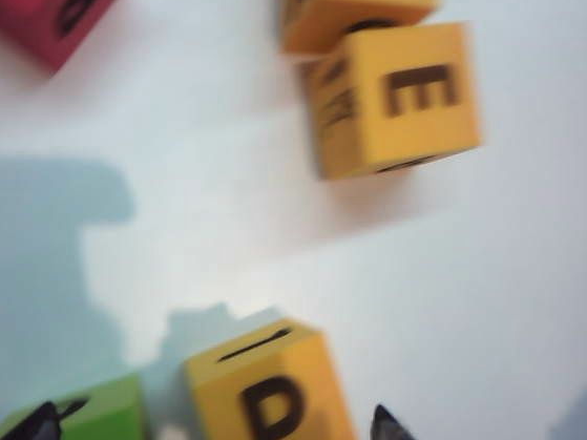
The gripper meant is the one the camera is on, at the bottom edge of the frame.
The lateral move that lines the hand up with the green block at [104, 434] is 0.041 metres left.
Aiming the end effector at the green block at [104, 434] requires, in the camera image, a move down.
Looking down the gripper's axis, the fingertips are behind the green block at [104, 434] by 0.038 metres.
